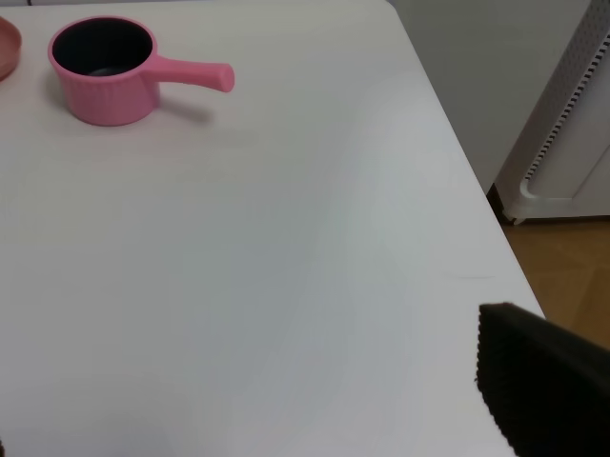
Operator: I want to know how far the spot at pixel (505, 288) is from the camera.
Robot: 44.8 centimeters or so.
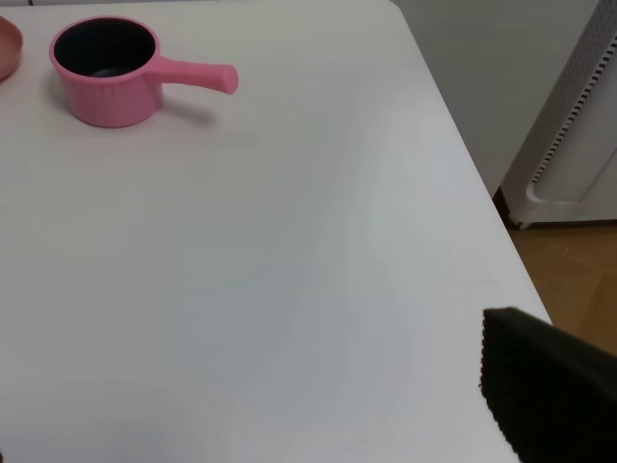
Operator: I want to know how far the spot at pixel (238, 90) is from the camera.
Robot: 59.1 centimeters or so.
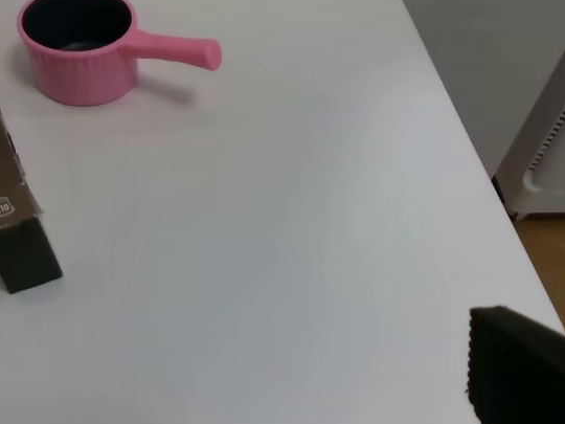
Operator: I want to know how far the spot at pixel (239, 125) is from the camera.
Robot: 54.4 centimeters or so.
